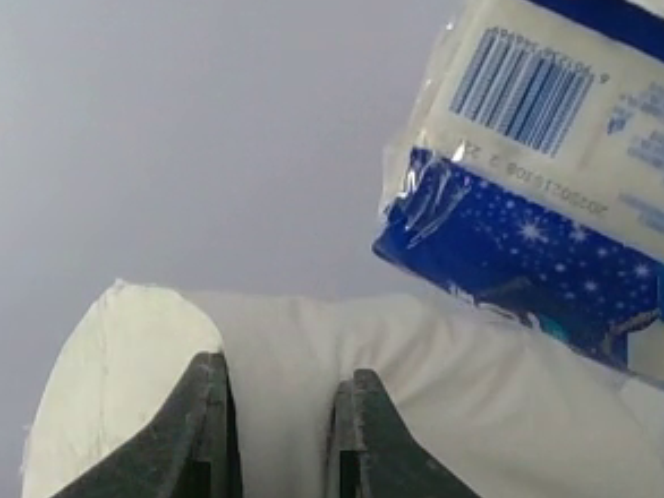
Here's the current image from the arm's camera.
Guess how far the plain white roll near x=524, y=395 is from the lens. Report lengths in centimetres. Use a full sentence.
The range from the camera to the plain white roll near x=524, y=395 is 16.7 centimetres.
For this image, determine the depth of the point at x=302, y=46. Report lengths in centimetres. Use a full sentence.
The point at x=302, y=46 lies at roughly 36.9 centimetres from the camera.
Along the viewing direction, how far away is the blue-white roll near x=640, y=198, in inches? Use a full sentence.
The z-distance from the camera to the blue-white roll near x=640, y=198 is 9.1 inches.
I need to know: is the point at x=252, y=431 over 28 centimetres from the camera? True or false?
false
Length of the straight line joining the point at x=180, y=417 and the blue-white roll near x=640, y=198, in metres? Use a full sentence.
The segment joining the point at x=180, y=417 and the blue-white roll near x=640, y=198 has a length of 0.154 metres.
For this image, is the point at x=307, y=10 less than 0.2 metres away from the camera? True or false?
false
